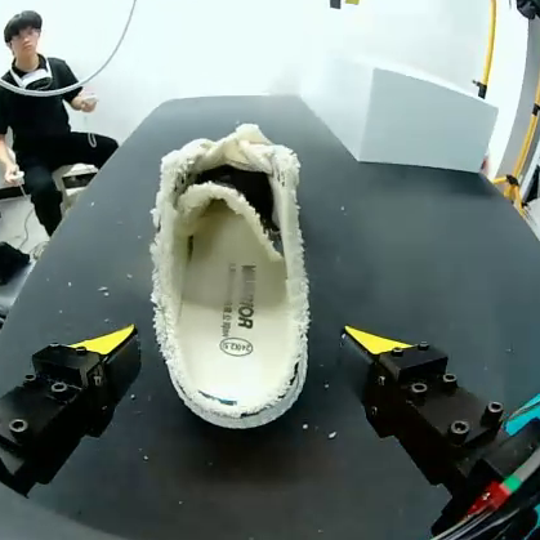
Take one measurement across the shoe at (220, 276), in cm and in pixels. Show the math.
True span ~ 7.5 cm
Edge pixels: (154, 280), (305, 273)
Span in pixels = sqrt((305 - 154)**2 + (280 - 273)**2) = 151 px
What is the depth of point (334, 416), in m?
0.13
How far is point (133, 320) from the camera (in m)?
0.18
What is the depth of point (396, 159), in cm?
35.5
